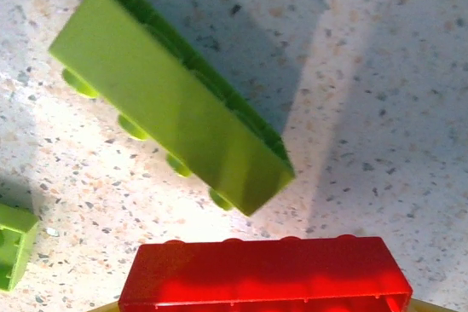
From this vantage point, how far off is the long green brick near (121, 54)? 7 centimetres
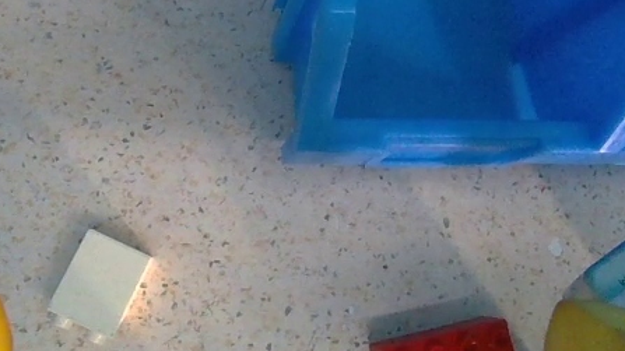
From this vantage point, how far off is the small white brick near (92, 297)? 24 centimetres
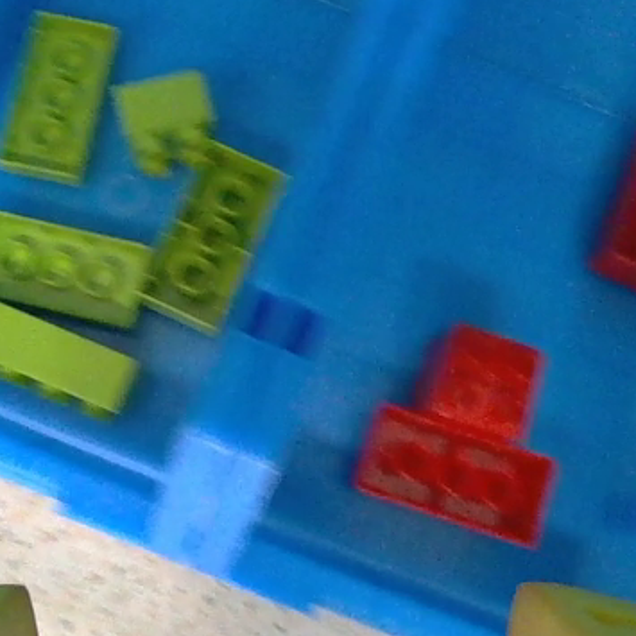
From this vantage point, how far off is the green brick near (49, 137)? 27 centimetres
